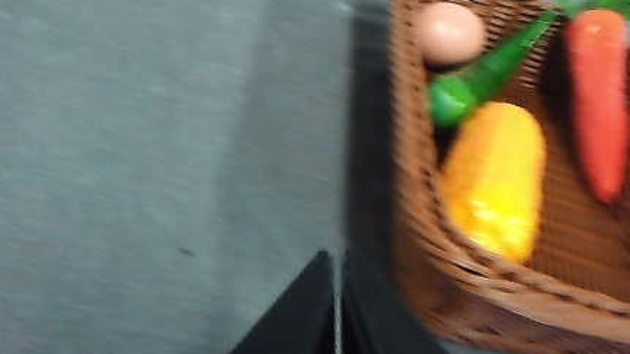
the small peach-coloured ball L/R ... right
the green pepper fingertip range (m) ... 0.308
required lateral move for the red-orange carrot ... right
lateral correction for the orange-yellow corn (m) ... right 0.066
